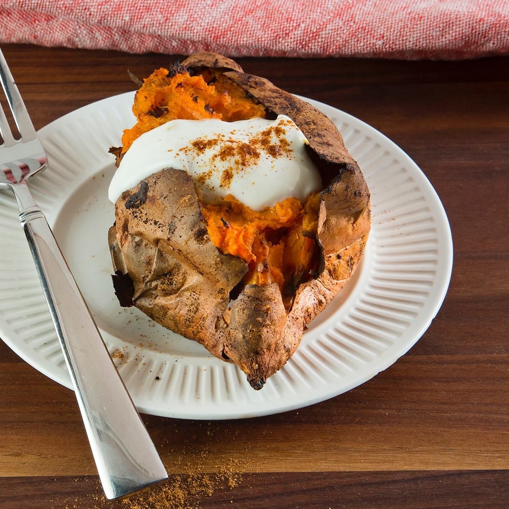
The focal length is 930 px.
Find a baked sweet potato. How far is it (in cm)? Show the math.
Location: (217, 277)
Opposite edges: (195, 340), (301, 101)
Span in the image = √((301 - 195)² + (340 - 101)²) = 261 px
Real span ≈ 8.9 cm
Distance = focal length × real span / span in the image = 930 × 8.9 / 261 = 31.7 cm
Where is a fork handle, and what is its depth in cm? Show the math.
Location: (91, 368)
Opposite edges: (21, 187), (137, 488)
Span in the image = √((137 - 21)² + (488 - 187)²) = 323 px
Real span ≈ 10.6 cm
Distance = focal length × real span / span in the image = 930 × 10.6 / 323 = 30.5 cm
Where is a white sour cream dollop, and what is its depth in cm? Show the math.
Location: (225, 160)
Opposite edges: (124, 157), (316, 168)
Span in the image = √((316 - 124)² + (168 - 157)²) = 192 px
Real span ≈ 6.6 cm
Distance = focal length × real span / span in the image = 930 × 6.6 / 192 = 32.0 cm
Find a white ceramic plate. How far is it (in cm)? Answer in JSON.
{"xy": [172, 357], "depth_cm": 33.1}
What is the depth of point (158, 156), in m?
0.320
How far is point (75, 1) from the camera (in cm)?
46.1
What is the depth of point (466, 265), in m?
0.375
